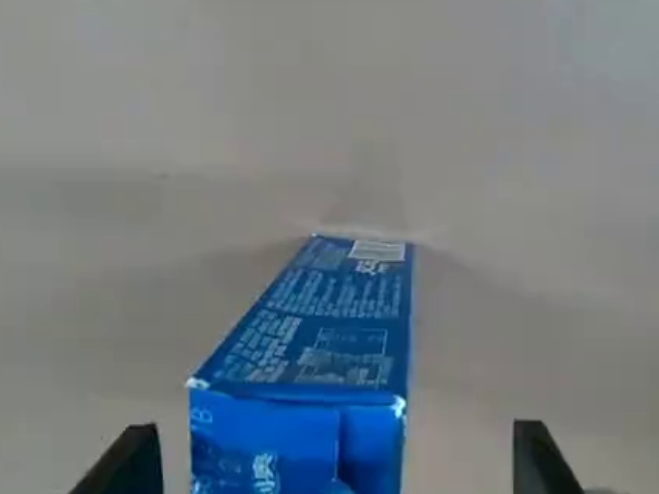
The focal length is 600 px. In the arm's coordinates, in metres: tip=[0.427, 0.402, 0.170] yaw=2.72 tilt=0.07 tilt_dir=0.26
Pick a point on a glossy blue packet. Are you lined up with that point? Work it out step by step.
Glossy blue packet: pixel (296, 476)
Going straight down, the gripper lands at: (342, 426)
Offset right in the picture ≈ -0.009 m
Offset up in the picture ≈ -0.005 m
Picture right, in the arm's axes = (cos(yaw), sin(yaw)) = (cos(2.72), sin(2.72)) = (-0.912, 0.409)
Picture up, in the arm's axes = (-sin(yaw), cos(yaw)) = (-0.409, -0.912)
Move = offset right × picture right + offset up × picture up = -0.009 × (-0.912, 0.409) + (-0.005) × (-0.409, -0.912) = (0.010, 0.001) m
Goal = tip + move = (0.427, 0.402) + (0.010, 0.001) = (0.437, 0.403) m
Length of the move = √(0.010² + 0.001²) = 0.010 m
Lined up (within 0.02 m)? 0.010 < 0.02, so yes
